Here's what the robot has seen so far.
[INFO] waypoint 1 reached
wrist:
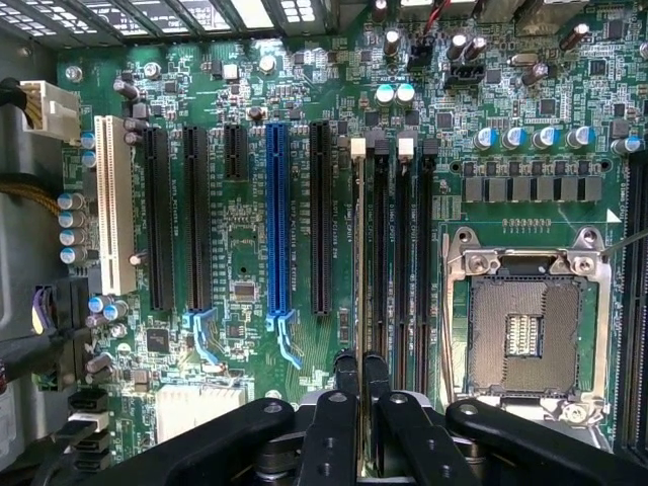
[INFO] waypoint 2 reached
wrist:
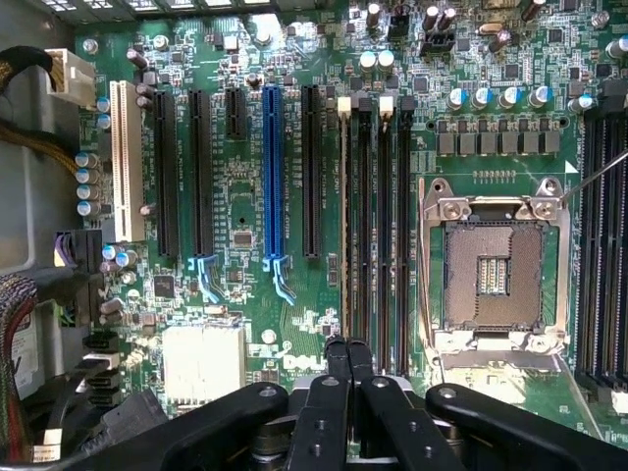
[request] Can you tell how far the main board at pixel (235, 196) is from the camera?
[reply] 217 mm
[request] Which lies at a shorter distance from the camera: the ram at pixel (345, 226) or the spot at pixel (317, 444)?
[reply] The spot at pixel (317, 444)
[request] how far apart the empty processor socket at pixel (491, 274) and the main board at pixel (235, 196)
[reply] 145 mm
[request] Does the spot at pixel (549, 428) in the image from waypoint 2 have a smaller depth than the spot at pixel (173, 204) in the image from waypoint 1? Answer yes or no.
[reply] Yes
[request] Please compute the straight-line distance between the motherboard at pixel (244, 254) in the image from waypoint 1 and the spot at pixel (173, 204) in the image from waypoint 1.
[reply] 44 mm
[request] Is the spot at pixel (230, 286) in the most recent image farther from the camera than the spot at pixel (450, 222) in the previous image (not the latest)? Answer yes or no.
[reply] Yes
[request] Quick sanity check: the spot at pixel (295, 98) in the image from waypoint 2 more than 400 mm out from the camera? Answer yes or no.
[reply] No
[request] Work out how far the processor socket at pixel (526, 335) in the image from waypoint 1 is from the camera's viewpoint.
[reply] 189 mm
